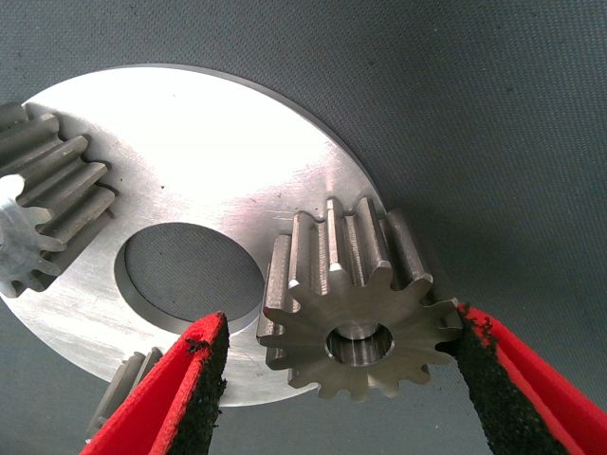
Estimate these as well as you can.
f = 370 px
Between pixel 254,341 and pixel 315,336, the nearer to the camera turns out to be pixel 315,336.
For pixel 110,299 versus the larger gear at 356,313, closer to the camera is the larger gear at 356,313.
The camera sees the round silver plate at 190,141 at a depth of 10 centimetres.
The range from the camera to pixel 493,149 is 11 centimetres.
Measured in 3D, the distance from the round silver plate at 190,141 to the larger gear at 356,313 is 6 centimetres.
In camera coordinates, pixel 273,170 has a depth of 10 centimetres.
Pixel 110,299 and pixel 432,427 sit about 16 centimetres from each other.
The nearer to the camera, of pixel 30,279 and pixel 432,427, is pixel 30,279.
